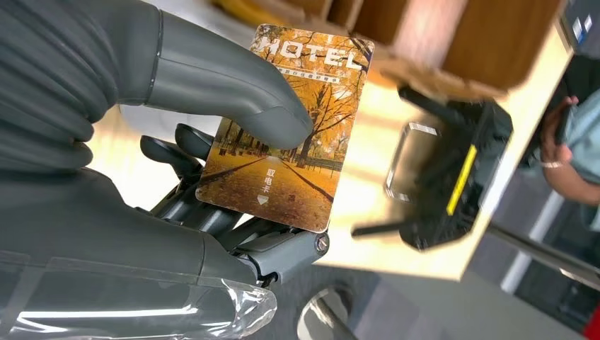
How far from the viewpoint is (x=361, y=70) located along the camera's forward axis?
0.474ft

